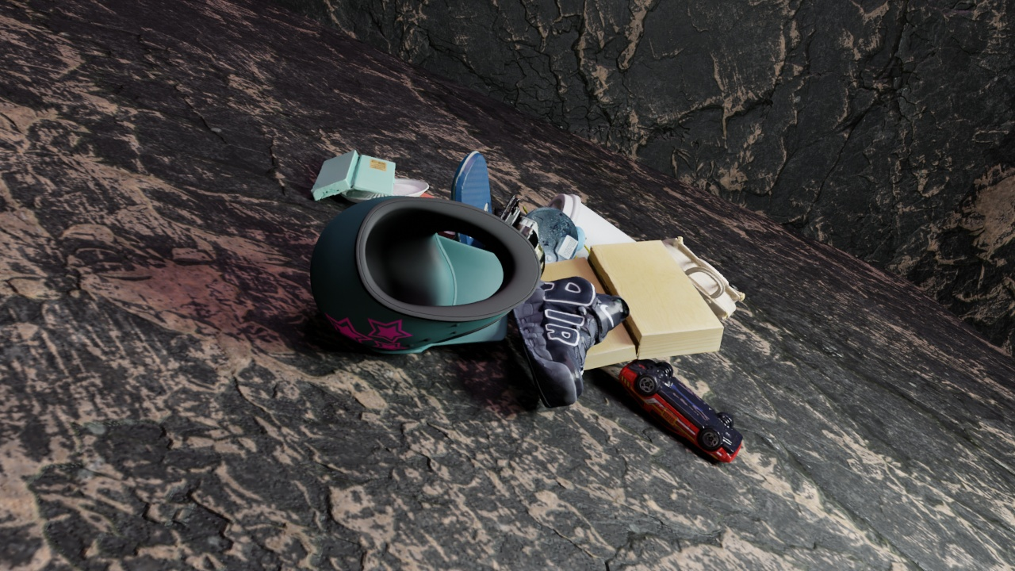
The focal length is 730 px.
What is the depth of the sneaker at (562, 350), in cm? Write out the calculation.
Opposite edges: (613, 295), (546, 407)
Physical size across the line of sight ~ 17.0 cm
Size in pixels = sqrt((613 - 546)**2 + (407 - 295)**2) = 131 px
Depth = focal length * physical size / size in pixels = 730 * 17.0 / 131 = 94.7 cm
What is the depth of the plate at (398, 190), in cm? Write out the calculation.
Opposite edges: (342, 195), (429, 186)
Physical size across the line of sight ~ 15.5 cm
Size in pixels = sqrt((429 - 342)**2 + (195 - 186)**2) = 87 px
Depth = focal length * physical size / size in pixels = 730 * 15.5 / 87 = 130.1 cm
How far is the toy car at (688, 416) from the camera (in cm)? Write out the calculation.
Opposite edges: (627, 363), (736, 456)
Physical size across the line of sight ~ 20.0 cm
Size in pixels = sqrt((736 - 627)**2 + (456 - 363)**2) = 143 px
Depth = focal length * physical size / size in pixels = 730 * 20.0 / 143 = 102.1 cm
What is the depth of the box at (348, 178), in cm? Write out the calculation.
Opposite edges: (314, 182), (394, 181)
Physical size across the line of sight ~ 14.1 cm
Size in pixels = sqrt((394 - 314)**2 + (182 - 181)**2) = 80 px
Depth = focal length * physical size / size in pixels = 730 * 14.1 / 80 = 128.7 cm
